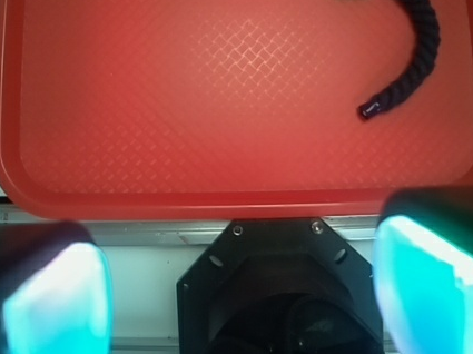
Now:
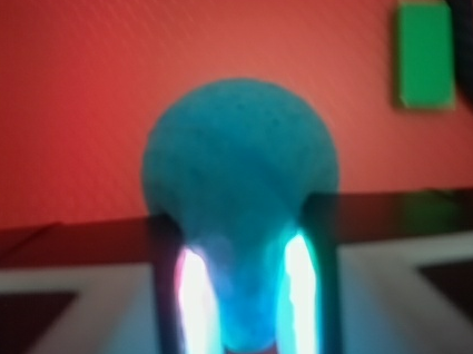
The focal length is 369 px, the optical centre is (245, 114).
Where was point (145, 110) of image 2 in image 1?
[160, 6]
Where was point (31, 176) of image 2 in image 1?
[79, 59]
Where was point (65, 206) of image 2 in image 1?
[106, 77]
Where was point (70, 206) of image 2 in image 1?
[110, 77]
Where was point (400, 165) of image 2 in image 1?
[339, 32]
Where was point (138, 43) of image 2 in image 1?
out of view
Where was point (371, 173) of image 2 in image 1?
[320, 39]
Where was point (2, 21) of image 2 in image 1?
out of view
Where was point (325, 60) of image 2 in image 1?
out of view
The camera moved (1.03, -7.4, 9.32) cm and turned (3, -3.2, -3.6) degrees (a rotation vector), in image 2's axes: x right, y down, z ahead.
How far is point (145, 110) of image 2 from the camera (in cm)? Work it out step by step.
Match in image 1: (160, 6)
Lens distortion: small
Corrected for the turn = (160, 6) rotated by (-3, 3.2, 3.6) degrees = (189, 23)
Parallax in y = 23 - 110 = -87 px
Pixels from centre = 23 - 114 = -91 px
Depth = (focal length · move down - pixels from centre · move ahead) / parallax = (369 · (-7.4) - (-91) · 9.32) / (-87) = (-2730.6 - (-848.12)) / (-87) = -1882.48 / (-87) = 21.6 cm
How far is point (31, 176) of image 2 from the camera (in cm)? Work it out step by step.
Match in image 1: (79, 59)
Lens distortion: too large to triangulate
Depth ≈ 21.2 cm
